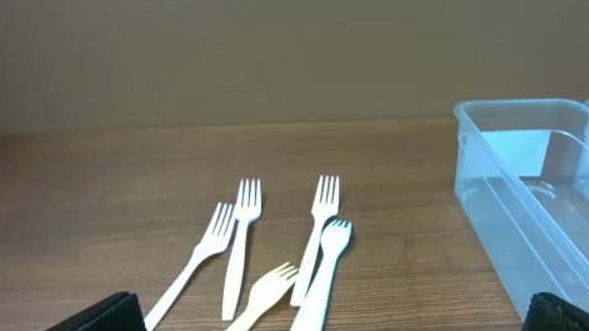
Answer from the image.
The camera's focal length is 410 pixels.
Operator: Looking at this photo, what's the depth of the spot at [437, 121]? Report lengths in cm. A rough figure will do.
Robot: Its depth is about 59 cm.
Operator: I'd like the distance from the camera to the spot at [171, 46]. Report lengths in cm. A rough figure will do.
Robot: About 58 cm.
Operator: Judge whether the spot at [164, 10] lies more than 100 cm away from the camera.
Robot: No.
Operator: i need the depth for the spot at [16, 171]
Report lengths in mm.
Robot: Estimated at 550 mm.
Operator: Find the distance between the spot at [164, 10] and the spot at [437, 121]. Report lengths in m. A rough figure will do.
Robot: About 0.41 m.
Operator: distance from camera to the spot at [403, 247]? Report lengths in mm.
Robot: Close to 362 mm.
